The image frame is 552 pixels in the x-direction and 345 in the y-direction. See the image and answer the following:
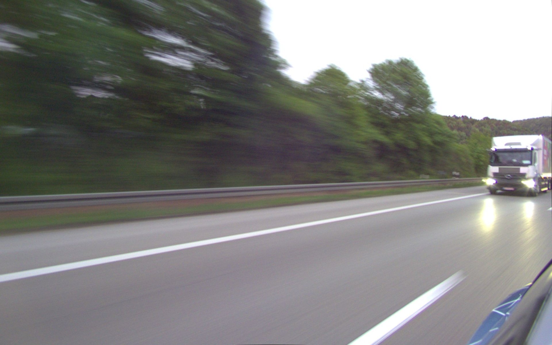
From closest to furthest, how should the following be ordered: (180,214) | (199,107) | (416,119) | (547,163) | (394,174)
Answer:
1. (180,214)
2. (199,107)
3. (547,163)
4. (394,174)
5. (416,119)

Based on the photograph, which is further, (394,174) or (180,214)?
(394,174)

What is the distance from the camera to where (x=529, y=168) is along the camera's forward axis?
16995mm

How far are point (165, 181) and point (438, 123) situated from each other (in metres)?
30.5

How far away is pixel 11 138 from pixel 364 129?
21411 mm

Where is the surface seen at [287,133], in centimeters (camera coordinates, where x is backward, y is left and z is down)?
(-1856, -99, -222)

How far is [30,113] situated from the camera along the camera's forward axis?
486 inches

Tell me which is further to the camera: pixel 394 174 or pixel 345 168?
pixel 394 174

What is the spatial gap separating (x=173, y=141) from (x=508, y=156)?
20919 millimetres

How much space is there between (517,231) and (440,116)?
28.9m

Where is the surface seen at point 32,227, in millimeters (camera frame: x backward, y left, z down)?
(-6792, 5706, 1340)

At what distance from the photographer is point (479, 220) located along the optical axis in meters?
8.53

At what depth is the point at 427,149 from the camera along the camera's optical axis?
28.8 m

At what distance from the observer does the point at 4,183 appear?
30.6 feet

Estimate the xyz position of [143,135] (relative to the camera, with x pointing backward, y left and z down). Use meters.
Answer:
(-13.95, 6.28, -1.57)

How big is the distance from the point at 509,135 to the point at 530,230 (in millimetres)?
15415

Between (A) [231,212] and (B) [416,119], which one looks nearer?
(A) [231,212]

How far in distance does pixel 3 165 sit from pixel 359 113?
20873 mm

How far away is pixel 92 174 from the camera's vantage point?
10964 millimetres

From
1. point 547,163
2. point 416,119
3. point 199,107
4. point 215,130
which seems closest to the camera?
point 199,107

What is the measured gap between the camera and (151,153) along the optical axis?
486 inches

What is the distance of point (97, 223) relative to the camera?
742 centimetres

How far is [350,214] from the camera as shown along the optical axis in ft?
30.6
